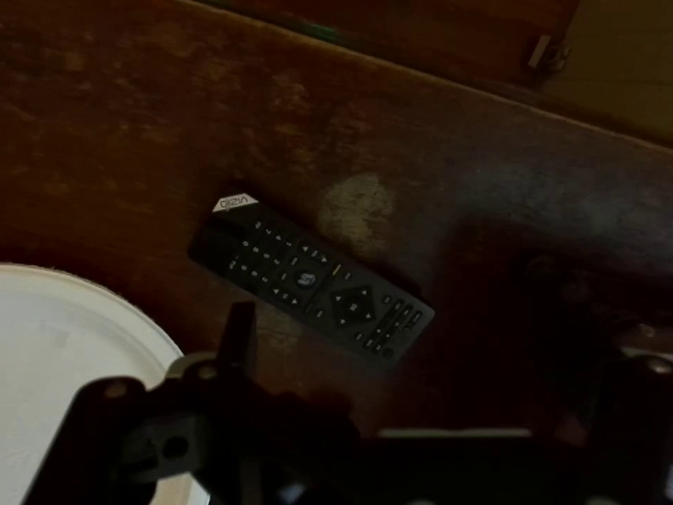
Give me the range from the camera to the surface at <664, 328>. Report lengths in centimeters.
About 26.6 cm.
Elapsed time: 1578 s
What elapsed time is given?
The elapsed time is 1578 s.
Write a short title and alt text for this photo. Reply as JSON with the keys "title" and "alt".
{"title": "Remote on a Worn Wooden Surface", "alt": "A black remote control lies on a scuffed dark brown wooden surface, with part of a round white object at the left and dark gripper parts along the bottom."}
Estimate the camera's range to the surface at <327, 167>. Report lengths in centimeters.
About 33.1 cm.
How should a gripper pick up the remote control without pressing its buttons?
Grip it gently by its two long side edges, keeping the fingers off the button face.
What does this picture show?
A black remote control lies on a worn, dark brown wooden surface beside a round white object, with dark gripper parts in the foreground.
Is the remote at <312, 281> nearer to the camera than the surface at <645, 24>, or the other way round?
The remote at <312, 281>.
